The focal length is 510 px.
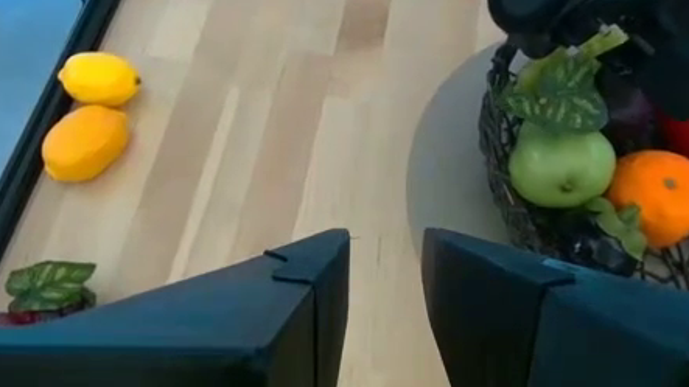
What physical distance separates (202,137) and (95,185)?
105mm

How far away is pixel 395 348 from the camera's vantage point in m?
0.40

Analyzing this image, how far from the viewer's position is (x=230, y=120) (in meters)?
0.48

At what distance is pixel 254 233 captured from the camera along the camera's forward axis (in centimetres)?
43.7

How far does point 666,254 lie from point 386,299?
234mm

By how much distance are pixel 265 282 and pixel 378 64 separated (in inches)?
18.11

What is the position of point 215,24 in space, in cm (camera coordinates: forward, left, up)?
(52.5, 13.7, 18.0)

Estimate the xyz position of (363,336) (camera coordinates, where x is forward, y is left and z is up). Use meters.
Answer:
(0.403, -0.015, -0.112)

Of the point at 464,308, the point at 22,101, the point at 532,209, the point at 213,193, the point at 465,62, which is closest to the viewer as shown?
the point at 464,308

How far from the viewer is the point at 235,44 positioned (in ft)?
1.69

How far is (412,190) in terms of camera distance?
0.45m

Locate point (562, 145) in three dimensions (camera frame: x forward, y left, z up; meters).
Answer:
(0.367, -0.159, 0.036)

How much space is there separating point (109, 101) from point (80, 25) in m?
0.12

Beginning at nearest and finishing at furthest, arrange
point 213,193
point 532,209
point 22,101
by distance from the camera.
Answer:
point 532,209, point 213,193, point 22,101

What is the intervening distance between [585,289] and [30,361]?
0.188ft

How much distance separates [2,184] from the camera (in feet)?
1.43

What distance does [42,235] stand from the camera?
0.44 meters

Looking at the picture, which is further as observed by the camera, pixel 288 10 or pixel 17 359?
pixel 288 10

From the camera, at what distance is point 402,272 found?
423mm

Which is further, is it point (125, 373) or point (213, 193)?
point (213, 193)

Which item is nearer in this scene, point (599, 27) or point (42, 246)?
point (599, 27)

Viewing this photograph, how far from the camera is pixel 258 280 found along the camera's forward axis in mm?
70

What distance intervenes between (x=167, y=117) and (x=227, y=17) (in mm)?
132
